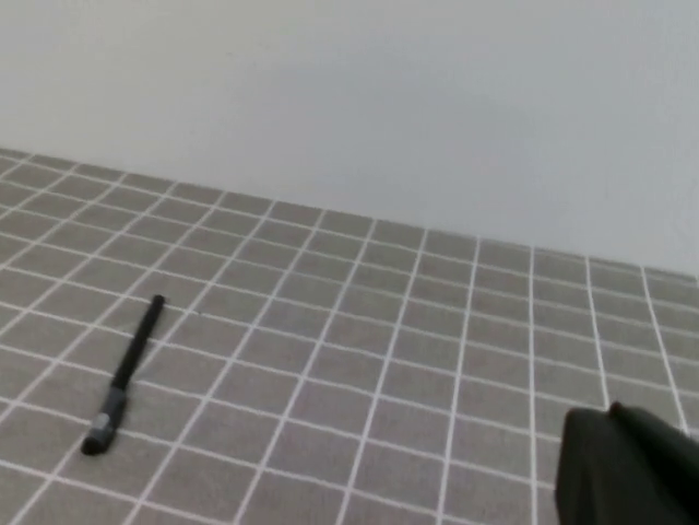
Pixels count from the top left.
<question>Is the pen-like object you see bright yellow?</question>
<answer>No, it's black.</answer>
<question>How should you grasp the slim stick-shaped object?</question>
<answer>Gently pinch it across its middle, with the jaws closing on its long sides.</answer>
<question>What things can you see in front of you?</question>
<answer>A pen-like stick, a gridded surface, a plain wall, and part of a dark gripper.</answer>
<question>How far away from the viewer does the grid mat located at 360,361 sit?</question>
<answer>about 38.6cm</answer>
